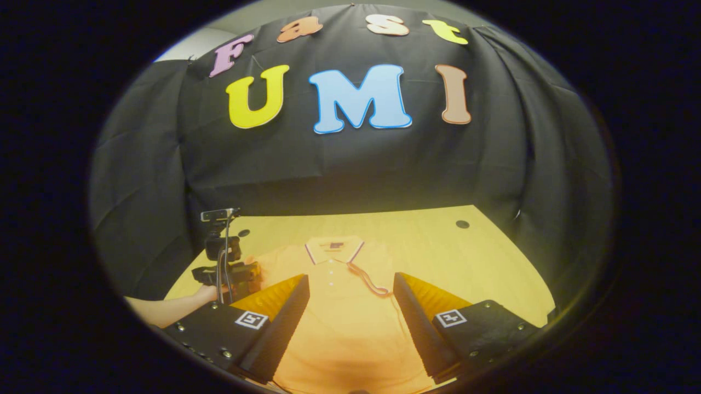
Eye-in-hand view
more remote of pixel <332, 265> and pixel <308, 172> = Pixel <308, 172>
distance camera to pixel <388, 134> = 56.0 cm
pixel <322, 74> observed depth = 47.5 cm
pixel <448, 216>–pixel <388, 134> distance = 40.3 cm
estimated 3D distance, pixel <322, 74> to pixel <308, 172> = 43.6 cm
pixel <448, 216> depth value = 58.5 cm
true distance pixel <332, 265> to pixel <471, 162> = 66.2 cm
pixel <471, 162> range from camera = 57.3 cm
